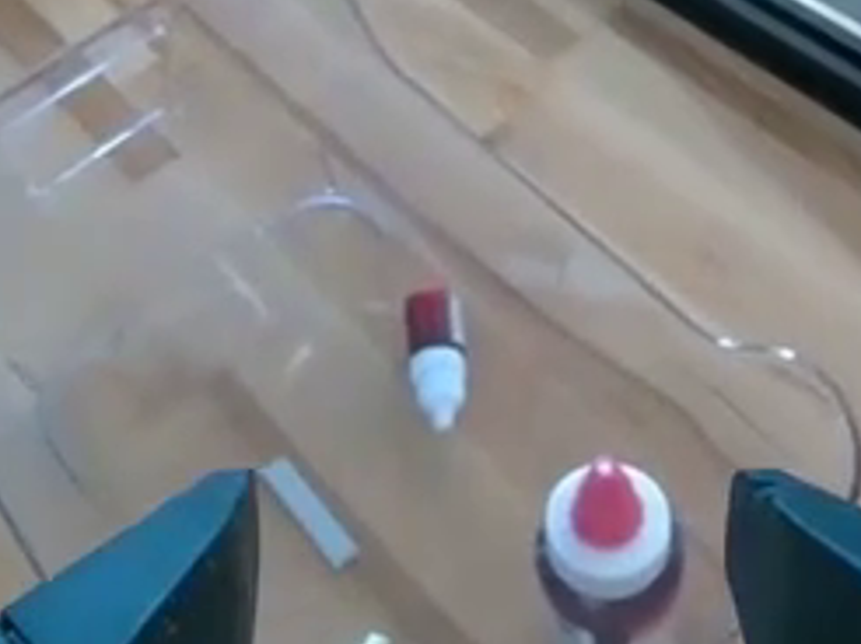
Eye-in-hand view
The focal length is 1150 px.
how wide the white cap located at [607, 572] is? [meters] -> 0.027m
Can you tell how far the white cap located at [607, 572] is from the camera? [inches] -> 9.5in
